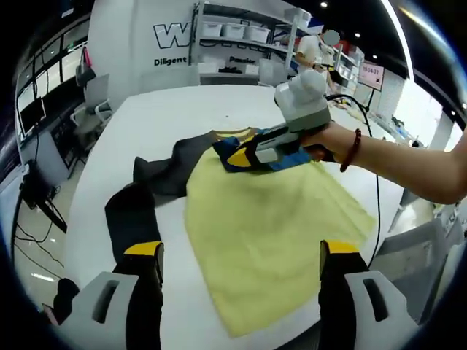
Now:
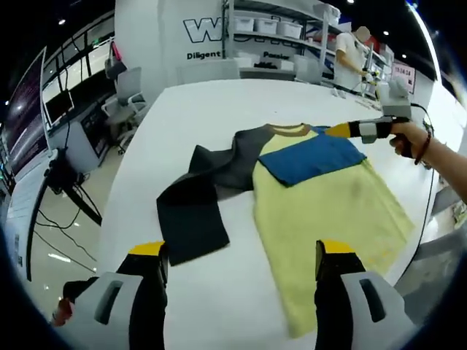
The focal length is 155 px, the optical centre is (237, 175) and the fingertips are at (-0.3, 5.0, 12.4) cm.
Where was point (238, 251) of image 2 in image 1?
[171, 254]
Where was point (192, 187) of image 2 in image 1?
[132, 196]
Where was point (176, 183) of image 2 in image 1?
[118, 192]
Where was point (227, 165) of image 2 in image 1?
[163, 173]
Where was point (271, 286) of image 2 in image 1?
[202, 286]
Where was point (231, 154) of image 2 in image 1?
[168, 163]
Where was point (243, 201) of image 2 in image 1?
[177, 207]
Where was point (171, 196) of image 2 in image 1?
[115, 204]
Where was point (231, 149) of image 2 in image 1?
[171, 158]
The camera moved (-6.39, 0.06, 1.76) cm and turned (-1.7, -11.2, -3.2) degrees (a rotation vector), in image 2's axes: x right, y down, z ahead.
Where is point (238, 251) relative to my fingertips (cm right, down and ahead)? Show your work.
Match in image 1: (171, 254)
Lens distortion: too large to triangulate
Depth by eye ≈ 18.5 cm
Right of the camera ≈ 0.1 cm
Down from the camera ≈ 9.9 cm
From the fingertips = (right, down, depth) - fingertips = (0.1, 9.9, 18.5) - (-0.3, 5.0, 12.4) = (0.4, 4.9, 6.1) cm
Between the fingers? no
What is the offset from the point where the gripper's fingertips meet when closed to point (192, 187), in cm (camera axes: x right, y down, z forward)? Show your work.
Match in image 1: (132, 196)
Lens distortion: too large to triangulate
Depth by eye ≈ 22.1 cm
Right of the camera ≈ -6.6 cm
Down from the camera ≈ 1.8 cm
From the fingertips = (right, down, depth) - fingertips = (-6.6, 1.8, 22.1) - (-0.3, 5.0, 12.4) = (-6.3, -3.2, 9.7) cm
Between the fingers? no
